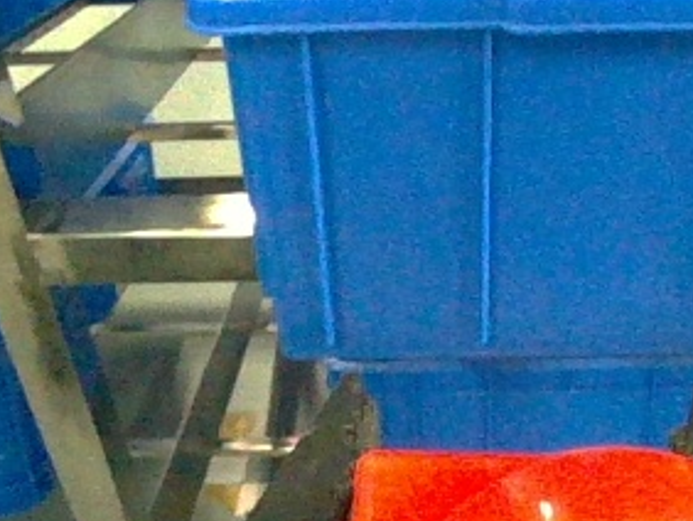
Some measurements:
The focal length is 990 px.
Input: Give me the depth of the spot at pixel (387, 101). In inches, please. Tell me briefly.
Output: The camera is 14.7 in from the spot at pixel (387, 101).
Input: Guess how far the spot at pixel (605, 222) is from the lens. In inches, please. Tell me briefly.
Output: The camera is 15.5 in from the spot at pixel (605, 222).
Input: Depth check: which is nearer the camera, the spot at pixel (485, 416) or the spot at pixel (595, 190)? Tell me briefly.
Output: The spot at pixel (595, 190), it seems.
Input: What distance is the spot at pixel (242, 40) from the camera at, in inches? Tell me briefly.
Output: Estimated at 14.4 in.
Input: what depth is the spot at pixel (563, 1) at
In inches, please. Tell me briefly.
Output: Around 13.1 in.
